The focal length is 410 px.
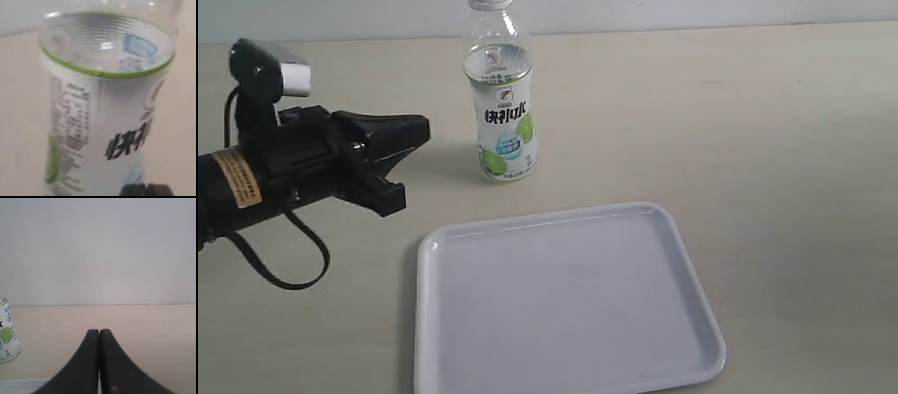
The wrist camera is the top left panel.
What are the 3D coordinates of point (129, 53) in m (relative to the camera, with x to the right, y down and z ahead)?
(0.015, -0.021, 0.191)

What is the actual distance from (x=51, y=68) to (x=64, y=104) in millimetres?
19

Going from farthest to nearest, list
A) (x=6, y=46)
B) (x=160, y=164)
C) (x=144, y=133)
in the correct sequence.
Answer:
(x=6, y=46) → (x=160, y=164) → (x=144, y=133)

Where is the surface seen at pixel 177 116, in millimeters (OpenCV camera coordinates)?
(79, 19, 402)

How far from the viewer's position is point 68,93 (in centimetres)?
19.7

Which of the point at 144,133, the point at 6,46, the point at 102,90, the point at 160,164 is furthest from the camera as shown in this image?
the point at 6,46

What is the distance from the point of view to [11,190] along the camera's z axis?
0.311 m

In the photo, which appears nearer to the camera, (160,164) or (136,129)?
(136,129)

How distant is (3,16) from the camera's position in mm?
506

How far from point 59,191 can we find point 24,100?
187 millimetres

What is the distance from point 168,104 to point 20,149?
6.26 inches

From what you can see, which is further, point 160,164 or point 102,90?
point 160,164

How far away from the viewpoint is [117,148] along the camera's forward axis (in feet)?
0.695

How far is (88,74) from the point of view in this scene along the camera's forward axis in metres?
0.185

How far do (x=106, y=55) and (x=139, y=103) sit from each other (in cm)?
2.8

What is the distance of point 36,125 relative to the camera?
380 mm

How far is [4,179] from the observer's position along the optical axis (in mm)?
320

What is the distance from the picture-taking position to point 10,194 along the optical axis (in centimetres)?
30.8

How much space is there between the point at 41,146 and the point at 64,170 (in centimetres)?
13.0

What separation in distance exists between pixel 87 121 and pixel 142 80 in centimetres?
3.5

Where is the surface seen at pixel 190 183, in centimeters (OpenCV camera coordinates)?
(7.5, 6.9, 32.5)

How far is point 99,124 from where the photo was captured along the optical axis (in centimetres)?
20.1
